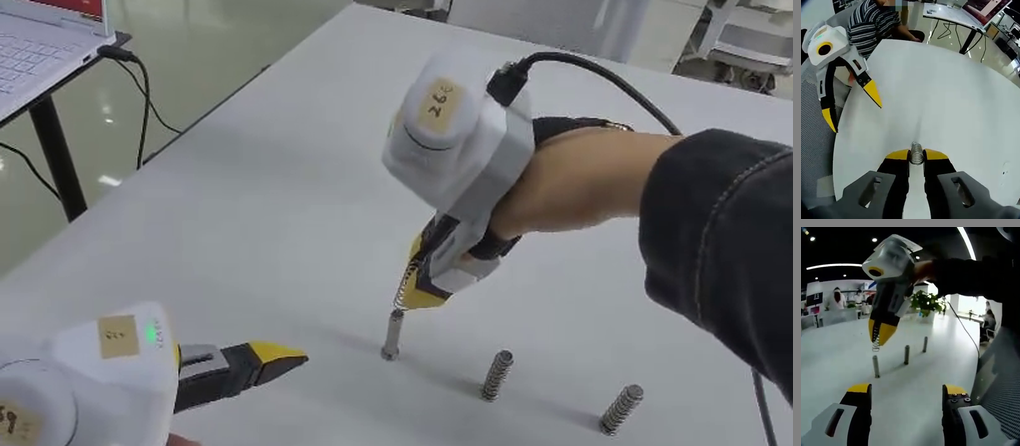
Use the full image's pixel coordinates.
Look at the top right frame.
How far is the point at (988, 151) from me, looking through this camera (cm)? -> 20.5
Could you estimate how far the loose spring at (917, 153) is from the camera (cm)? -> 10.6
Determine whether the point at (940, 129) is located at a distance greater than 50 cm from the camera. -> No
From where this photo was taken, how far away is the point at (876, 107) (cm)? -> 23.1
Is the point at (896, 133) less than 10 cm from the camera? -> No
